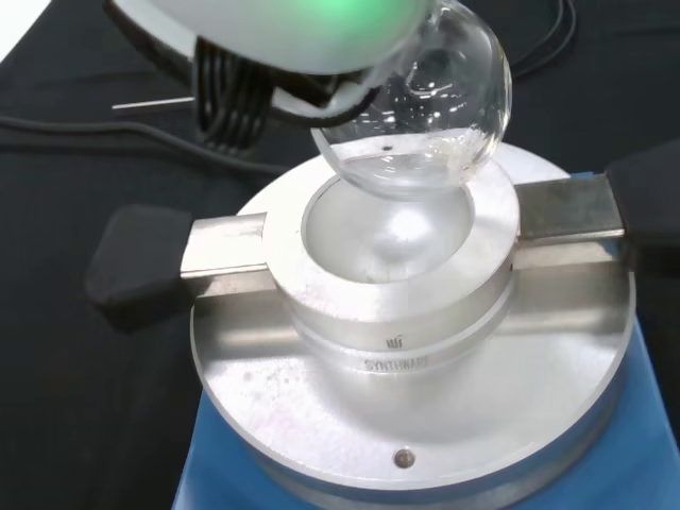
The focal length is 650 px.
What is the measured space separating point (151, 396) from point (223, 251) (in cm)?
13.4

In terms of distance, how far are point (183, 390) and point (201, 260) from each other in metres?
0.123

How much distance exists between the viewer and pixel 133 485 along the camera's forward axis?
0.932 ft

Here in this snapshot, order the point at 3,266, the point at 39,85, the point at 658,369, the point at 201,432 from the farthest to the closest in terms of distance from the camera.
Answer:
the point at 39,85 → the point at 3,266 → the point at 658,369 → the point at 201,432

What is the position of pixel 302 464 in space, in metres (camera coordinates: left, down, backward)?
(0.011, 0.058, -0.182)

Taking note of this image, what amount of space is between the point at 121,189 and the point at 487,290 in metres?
0.296

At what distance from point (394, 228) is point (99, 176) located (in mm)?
278

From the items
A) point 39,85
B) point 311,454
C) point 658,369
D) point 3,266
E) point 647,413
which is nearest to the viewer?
point 311,454

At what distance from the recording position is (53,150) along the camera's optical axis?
0.450 meters

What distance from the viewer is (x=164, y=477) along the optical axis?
0.931 ft

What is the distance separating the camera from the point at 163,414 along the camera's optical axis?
11.95 inches

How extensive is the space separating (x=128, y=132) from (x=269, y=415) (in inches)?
12.38

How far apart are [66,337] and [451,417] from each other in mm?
237

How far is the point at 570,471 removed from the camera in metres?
0.199

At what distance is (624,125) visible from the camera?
37.4 centimetres

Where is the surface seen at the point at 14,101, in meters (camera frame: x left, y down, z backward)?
(0.250, -0.118, -0.499)

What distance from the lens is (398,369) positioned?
0.192 m

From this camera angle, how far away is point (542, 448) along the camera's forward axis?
17.4 cm

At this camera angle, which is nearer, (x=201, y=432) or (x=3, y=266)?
(x=201, y=432)

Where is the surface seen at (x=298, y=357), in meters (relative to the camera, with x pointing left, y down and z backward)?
(0.014, 0.032, -0.205)

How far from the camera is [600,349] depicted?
0.188m

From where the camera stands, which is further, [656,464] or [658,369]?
[658,369]

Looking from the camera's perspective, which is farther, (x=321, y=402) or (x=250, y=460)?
(x=250, y=460)
